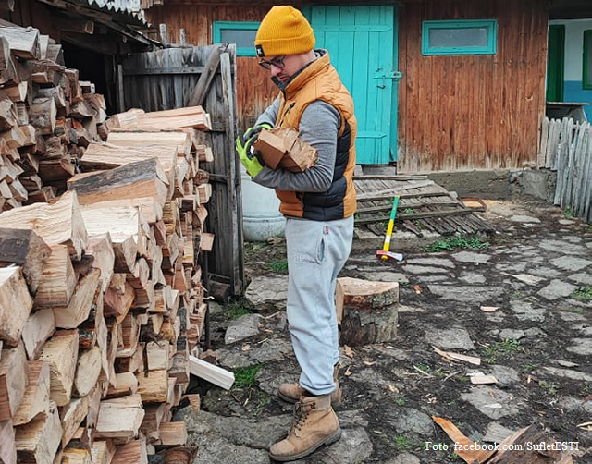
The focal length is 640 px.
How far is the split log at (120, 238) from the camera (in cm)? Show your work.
Edges: (116, 206), (116, 272)
Physical span ≈ 23.2 cm
Apparent span = 272 - 206 = 66 px
Distance from the camera = focal length × physical span / apparent span = 640 × 23.2 / 66 = 225.0 cm
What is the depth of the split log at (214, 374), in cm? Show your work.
Edges: (188, 363), (233, 383)
Physical span ≈ 32.4 cm
Apparent span = √((233 - 188)² + (383 - 363)²) = 49 px
Distance from the camera = focal length × physical span / apparent span = 640 × 32.4 / 49 = 423.2 cm
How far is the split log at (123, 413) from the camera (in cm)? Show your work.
Edges: (98, 416), (144, 416)
Physical span ≈ 16.9 cm
Apparent span = 144 - 98 = 46 px
Distance from the camera = focal length × physical span / apparent span = 640 × 16.9 / 46 = 235.1 cm
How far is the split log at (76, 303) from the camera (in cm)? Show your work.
Edges: (100, 277), (55, 326)
Physical span ≈ 19.0 cm
Apparent span = √((100 - 55)² + (326 - 277)²) = 67 px
Distance from the camera = focal length × physical span / apparent span = 640 × 19.0 / 67 = 181.5 cm
